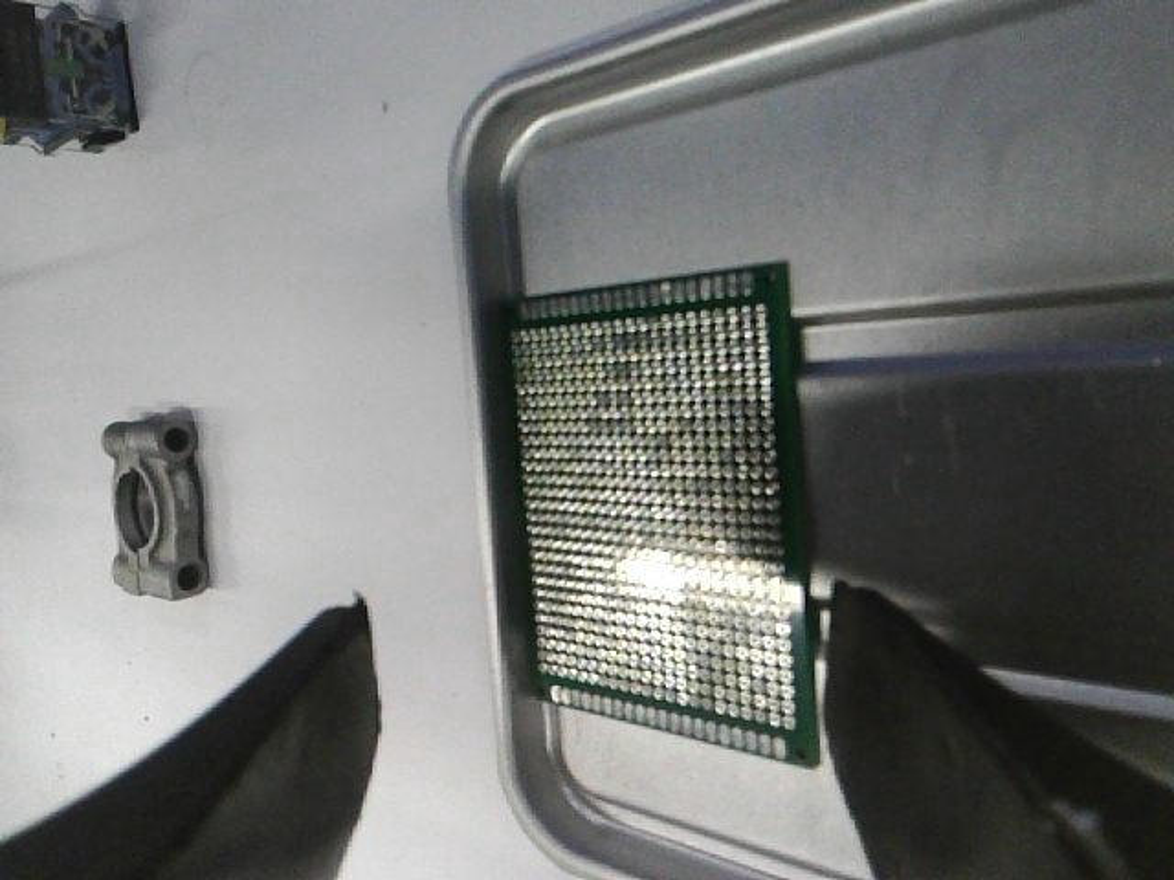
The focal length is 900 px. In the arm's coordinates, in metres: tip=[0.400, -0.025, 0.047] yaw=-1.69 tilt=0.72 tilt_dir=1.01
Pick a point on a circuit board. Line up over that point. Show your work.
Circuit board: at (657, 404)
Spot straight below the gripper: (749, 599)
Error right in the picture ≈ -0.016 m
Error up in the picture ≈ 0.031 m
Picture right, in the arm's axes = (cos(yaw), sin(yaw)) = (cos(-1.69), sin(-1.69)) = (-0.119, -0.993)
Picture up, in the arm's axes = (-sin(yaw), cos(yaw)) = (0.993, -0.119)
Move = error right × picture right + error up × picture up = -0.016 × (-0.119, -0.993) + 0.031 × (0.993, -0.119) = (0.033, 0.012) m
Goal = tip + move = (0.400, -0.025) + (0.033, 0.012) = (0.433, -0.013) m
Length of the move = √(0.033² + 0.012²) = 0.035 m
Already lined up (within 0.02 m)? 0.035 ≥ 0.02, so no
